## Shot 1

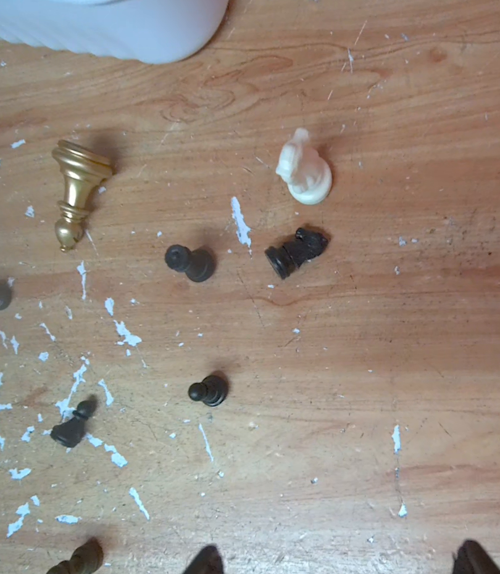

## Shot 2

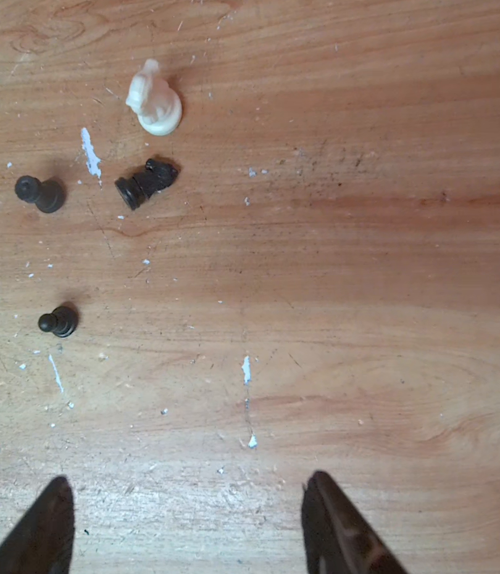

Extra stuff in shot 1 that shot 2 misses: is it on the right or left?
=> Left
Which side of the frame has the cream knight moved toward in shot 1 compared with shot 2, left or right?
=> Right
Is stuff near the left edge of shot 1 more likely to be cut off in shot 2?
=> Yes
